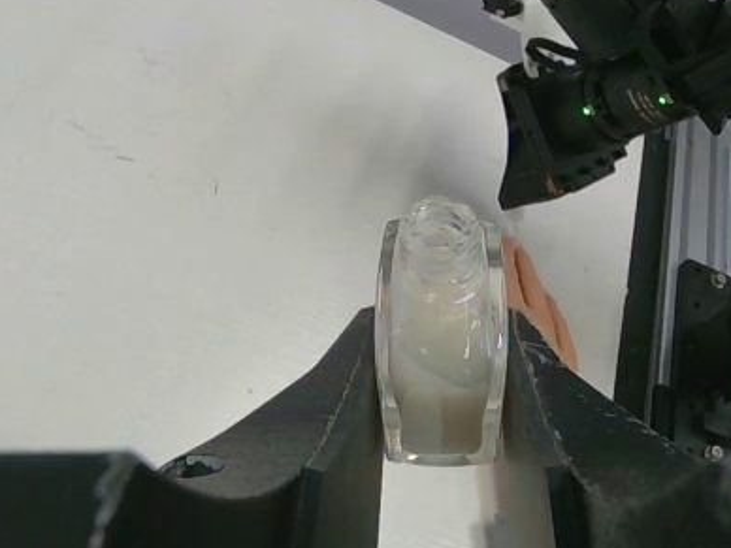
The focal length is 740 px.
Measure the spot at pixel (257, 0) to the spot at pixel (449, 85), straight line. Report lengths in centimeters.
roughly 19.1 cm
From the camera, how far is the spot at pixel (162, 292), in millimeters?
roughly 517 mm
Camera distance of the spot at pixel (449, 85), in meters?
roughly 0.685 m
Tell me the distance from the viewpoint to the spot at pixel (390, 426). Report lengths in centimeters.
roughly 12.5 cm
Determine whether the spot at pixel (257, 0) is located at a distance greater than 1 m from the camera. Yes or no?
no
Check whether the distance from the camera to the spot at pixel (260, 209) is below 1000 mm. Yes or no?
yes
